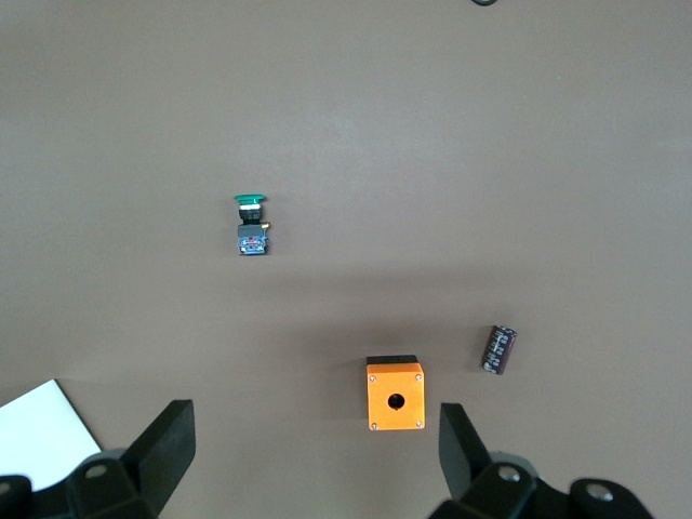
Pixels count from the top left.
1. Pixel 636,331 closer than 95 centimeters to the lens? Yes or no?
Yes.
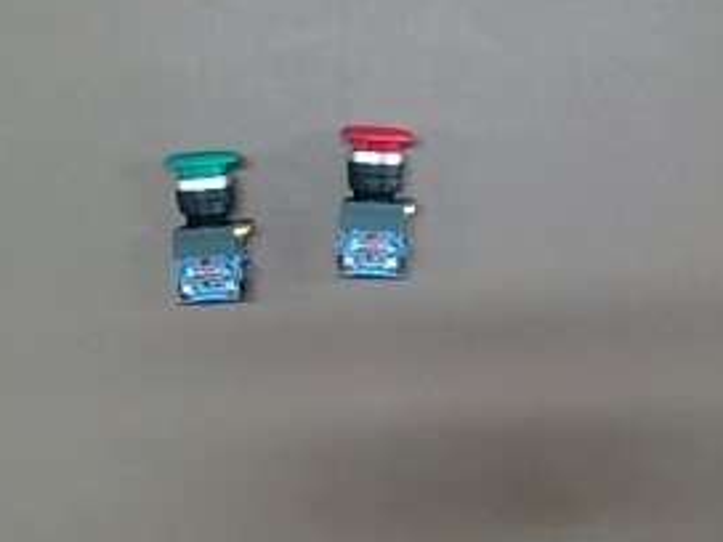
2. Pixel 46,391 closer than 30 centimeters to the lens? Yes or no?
No.
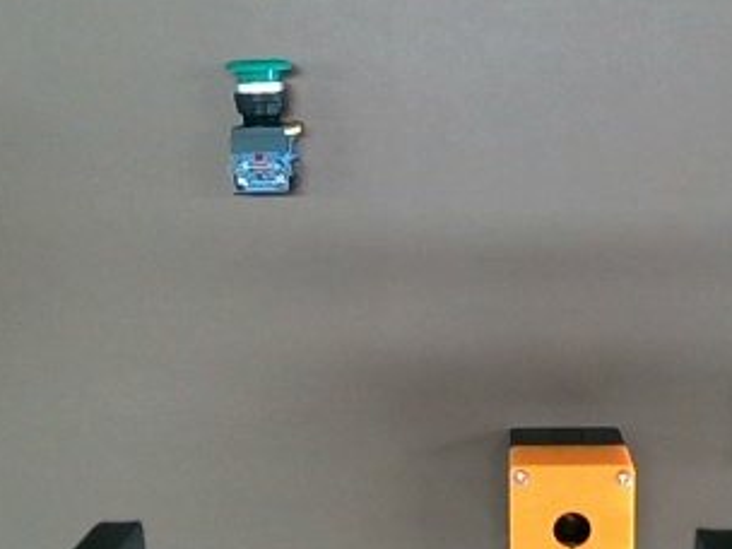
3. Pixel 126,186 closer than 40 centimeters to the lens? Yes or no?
No.
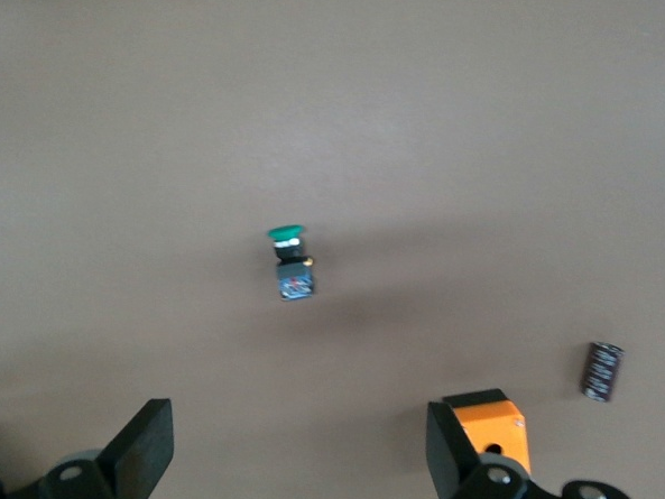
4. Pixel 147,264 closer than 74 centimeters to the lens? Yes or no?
Yes.
